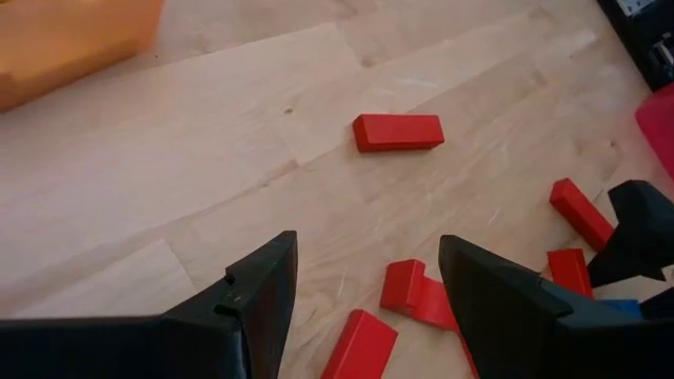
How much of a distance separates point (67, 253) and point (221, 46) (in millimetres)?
155

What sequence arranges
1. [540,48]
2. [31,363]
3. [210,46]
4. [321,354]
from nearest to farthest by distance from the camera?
[31,363], [321,354], [210,46], [540,48]

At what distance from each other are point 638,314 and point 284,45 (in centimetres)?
39.0

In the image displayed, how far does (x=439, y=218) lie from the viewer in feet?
0.903

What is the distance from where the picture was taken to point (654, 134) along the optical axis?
496mm

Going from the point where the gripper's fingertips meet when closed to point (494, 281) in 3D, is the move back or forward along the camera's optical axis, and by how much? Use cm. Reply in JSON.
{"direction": "back", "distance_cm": 3.3}

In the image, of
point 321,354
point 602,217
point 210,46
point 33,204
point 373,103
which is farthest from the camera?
point 602,217

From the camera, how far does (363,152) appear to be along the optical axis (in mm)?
257

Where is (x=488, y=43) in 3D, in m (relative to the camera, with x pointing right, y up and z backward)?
(0.167, 0.168, -0.380)

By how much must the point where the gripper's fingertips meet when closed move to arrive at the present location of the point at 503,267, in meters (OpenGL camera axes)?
(0.029, 0.001, 0.029)

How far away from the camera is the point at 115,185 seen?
0.593 feet

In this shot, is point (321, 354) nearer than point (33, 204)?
No

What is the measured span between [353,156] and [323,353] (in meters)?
0.135

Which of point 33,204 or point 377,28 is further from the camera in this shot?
point 377,28

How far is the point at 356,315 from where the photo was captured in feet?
0.696

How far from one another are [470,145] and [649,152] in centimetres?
37.8

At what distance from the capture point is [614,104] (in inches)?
19.14

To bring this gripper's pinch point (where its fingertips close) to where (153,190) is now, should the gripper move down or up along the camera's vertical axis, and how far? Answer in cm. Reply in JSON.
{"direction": "up", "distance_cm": 2.1}

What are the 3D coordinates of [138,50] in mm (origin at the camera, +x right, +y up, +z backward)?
(-120, 85, -202)

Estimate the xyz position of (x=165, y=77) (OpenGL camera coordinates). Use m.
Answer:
(-0.107, 0.071, -0.209)

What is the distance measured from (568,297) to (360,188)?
0.187 metres

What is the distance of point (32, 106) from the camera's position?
0.572 feet

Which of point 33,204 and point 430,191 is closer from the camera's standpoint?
point 33,204

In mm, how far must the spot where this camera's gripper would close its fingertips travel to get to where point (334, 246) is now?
120

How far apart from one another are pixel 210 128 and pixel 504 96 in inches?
12.10

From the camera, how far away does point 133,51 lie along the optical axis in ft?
0.649

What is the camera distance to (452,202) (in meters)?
0.287
